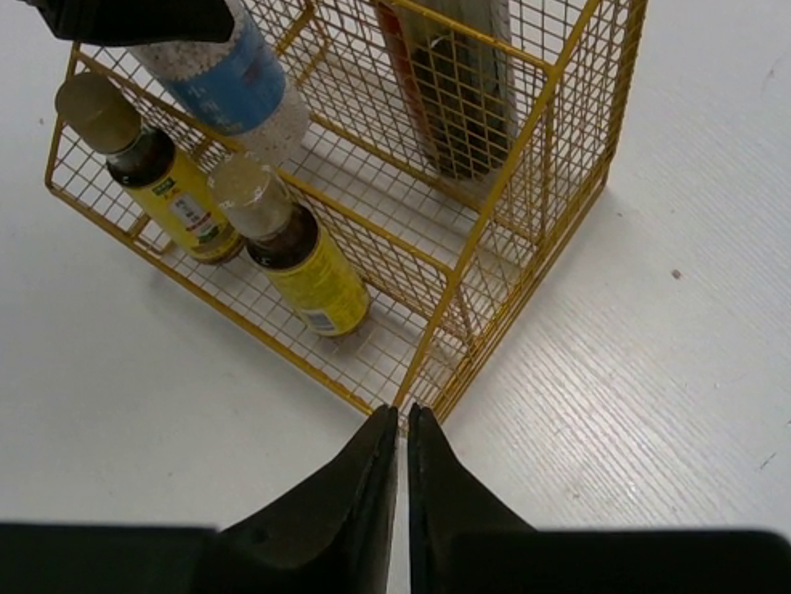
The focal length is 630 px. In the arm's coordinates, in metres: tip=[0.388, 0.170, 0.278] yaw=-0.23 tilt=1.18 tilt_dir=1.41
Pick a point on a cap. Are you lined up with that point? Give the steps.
Cap: at (97, 109)
Spot straight below the gripper: (484, 496)
Gap right in the image ≈ -0.159 m
Gap up in the image ≈ 0.157 m
Image right, in the arm's axes = (cos(yaw), sin(yaw)) = (cos(-0.23), sin(-0.23)) = (0.974, -0.228)
Image up, in the arm's axes = (-sin(yaw), cos(yaw)) = (0.228, 0.974)
Move = gap right × image right + gap up × image up = -0.159 × (0.974, -0.228) + 0.157 × (0.228, 0.974) = (-0.119, 0.189) m
New position = tip + move = (0.388, 0.170) + (-0.119, 0.189) = (0.269, 0.359) m
Length of the move = √((-0.119)² + 0.189²) = 0.223 m
Lined up (within 0.02 m)? 0.223 ≥ 0.02, so no
